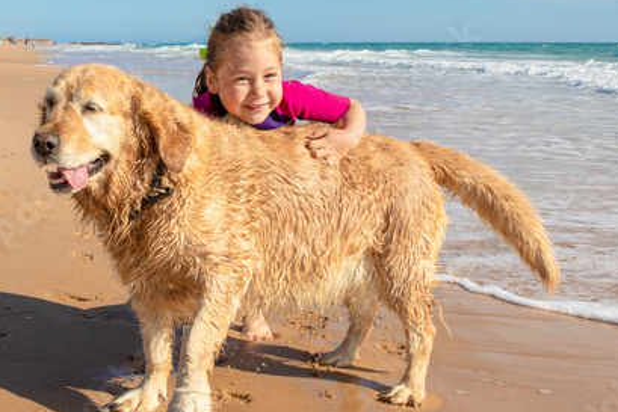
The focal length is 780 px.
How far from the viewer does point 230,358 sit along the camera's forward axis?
4656 millimetres

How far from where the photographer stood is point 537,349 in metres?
4.86

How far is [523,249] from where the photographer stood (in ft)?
14.5

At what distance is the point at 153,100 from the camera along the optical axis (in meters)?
3.59

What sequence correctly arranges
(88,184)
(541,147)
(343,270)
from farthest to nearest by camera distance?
(541,147)
(343,270)
(88,184)

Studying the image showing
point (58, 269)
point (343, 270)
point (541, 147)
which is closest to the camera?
point (343, 270)

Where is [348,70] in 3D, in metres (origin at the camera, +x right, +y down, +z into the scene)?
(1.58, -5.81, 33.37)

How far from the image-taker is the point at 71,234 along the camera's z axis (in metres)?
6.39

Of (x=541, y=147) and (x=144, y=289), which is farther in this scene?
(x=541, y=147)

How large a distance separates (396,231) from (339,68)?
31465 millimetres

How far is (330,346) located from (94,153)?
2.21 metres

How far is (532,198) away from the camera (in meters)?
8.50

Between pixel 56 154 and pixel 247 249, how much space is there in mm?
1051

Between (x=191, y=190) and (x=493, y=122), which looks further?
(x=493, y=122)

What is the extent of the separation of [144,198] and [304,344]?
180cm

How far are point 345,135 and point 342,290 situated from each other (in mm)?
861

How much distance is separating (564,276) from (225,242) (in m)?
3.32

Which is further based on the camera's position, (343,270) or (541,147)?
(541,147)

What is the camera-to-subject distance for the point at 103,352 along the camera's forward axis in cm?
439

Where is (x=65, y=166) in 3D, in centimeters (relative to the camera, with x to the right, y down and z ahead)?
(-106, -17, 330)

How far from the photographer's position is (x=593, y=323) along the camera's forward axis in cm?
530

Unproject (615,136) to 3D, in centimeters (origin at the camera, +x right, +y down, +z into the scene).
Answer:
(493, -116, 1335)

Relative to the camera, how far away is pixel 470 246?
23.6 feet
